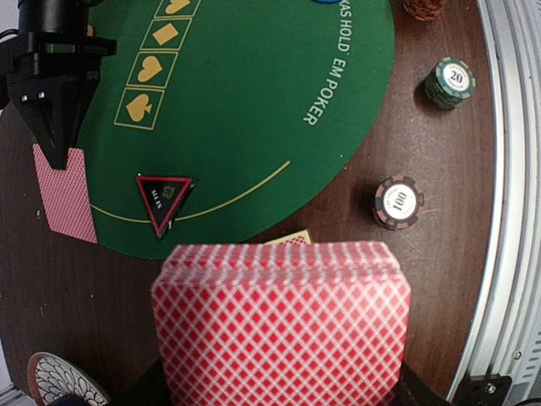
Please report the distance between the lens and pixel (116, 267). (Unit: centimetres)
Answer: 26.9 centimetres from the camera.
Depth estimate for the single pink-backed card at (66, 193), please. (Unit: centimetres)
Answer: I'd say 19.0 centimetres.
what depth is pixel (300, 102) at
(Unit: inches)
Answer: Around 9.4 inches.
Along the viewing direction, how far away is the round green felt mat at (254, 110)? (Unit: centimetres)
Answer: Its depth is about 24.4 centimetres.
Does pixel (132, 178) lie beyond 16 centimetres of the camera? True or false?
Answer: true
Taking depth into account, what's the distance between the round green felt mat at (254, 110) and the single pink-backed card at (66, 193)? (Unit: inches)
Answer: Around 7.1 inches.
